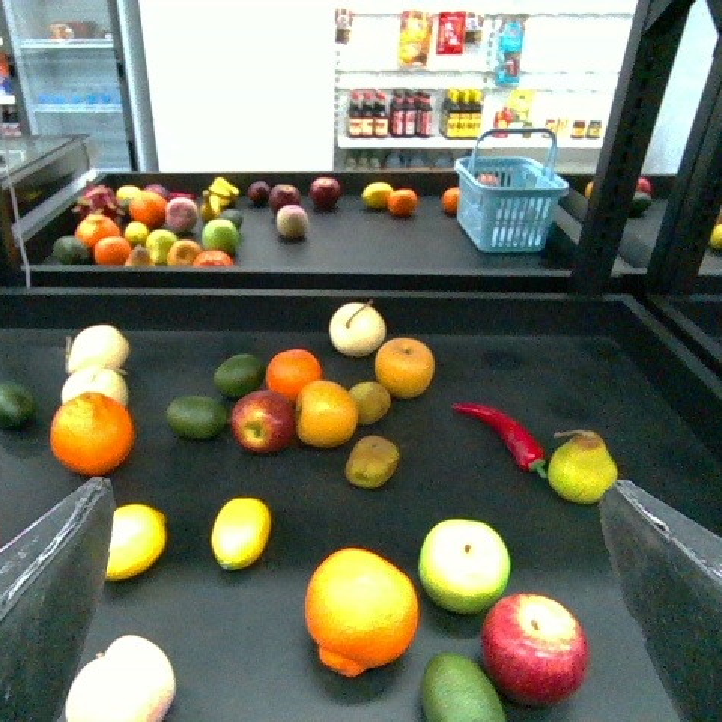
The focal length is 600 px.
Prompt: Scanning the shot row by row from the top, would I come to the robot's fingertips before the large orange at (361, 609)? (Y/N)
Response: Y.

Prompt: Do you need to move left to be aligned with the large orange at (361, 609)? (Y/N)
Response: N.

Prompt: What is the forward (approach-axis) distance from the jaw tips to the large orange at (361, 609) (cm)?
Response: 24.6 cm along the approach axis.

